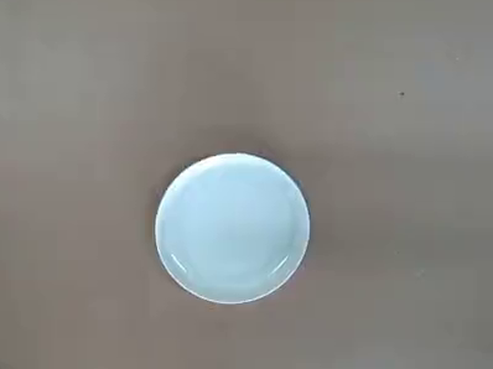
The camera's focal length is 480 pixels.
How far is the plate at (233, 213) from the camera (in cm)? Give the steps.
Actual span ≈ 18.7 cm
Opposite edges: (155, 229), (309, 229)
Apparent span = 309 - 155 = 154 px
Distance = focal length * actual span / apparent span = 480 * 18.7 / 154 = 58.3 cm
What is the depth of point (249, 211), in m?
0.59
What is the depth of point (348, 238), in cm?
60.3
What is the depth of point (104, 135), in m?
0.57
